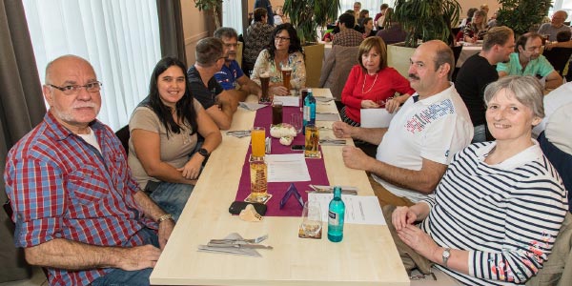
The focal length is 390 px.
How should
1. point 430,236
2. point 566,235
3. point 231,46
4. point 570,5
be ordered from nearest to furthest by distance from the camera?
point 566,235
point 430,236
point 231,46
point 570,5

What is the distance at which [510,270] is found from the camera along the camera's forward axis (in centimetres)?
130

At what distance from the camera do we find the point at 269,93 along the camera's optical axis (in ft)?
11.4

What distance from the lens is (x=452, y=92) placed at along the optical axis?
81.3 inches

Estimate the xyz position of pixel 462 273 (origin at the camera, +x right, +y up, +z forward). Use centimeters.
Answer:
(67, -49, 147)

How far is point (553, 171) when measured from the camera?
133 centimetres

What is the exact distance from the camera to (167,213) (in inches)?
79.1

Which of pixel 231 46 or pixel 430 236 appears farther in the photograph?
pixel 231 46

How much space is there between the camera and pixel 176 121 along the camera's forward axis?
227 centimetres

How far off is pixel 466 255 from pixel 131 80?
309 centimetres

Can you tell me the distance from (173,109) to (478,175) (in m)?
1.64

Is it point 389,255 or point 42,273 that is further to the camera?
point 42,273

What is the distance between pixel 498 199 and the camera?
1375 mm

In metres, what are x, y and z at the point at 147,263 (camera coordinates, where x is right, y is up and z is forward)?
(-0.55, -0.48, 1.55)

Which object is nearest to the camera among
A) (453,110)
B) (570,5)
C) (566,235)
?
(566,235)

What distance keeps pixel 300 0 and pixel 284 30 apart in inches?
77.7

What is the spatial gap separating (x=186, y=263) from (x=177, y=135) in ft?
3.67

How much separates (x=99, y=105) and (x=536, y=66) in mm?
4156

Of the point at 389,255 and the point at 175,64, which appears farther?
the point at 175,64

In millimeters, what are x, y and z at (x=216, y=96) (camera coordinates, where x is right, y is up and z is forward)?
(-538, 360, 3012)

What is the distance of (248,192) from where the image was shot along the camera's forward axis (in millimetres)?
1706

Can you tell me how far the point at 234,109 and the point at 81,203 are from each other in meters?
1.55

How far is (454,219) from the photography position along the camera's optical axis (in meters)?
1.54
